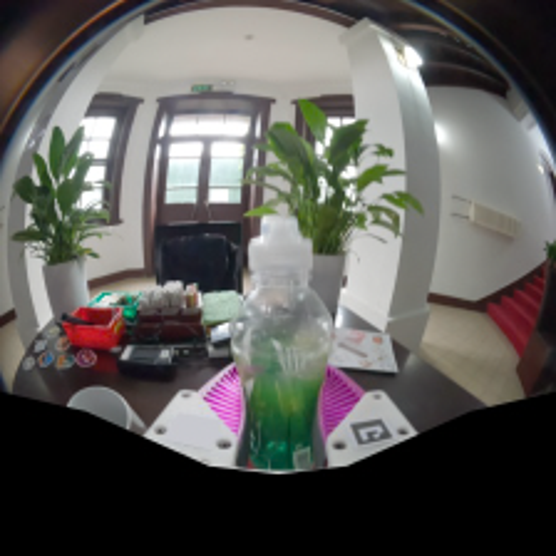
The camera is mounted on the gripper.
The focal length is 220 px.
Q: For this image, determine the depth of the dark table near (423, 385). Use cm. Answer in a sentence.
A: The distance from the camera to the dark table near (423, 385) comes out to 27.2 cm.
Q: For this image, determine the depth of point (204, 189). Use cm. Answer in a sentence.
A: The distance from the camera to point (204, 189) comes out to 330.4 cm.
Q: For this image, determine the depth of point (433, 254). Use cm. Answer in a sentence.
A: The distance from the camera to point (433, 254) comes out to 109.5 cm.
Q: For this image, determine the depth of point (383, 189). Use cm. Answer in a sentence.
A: The distance from the camera to point (383, 189) comes out to 105.3 cm.
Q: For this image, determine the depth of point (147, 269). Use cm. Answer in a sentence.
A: The distance from the camera to point (147, 269) comes out to 315.5 cm.
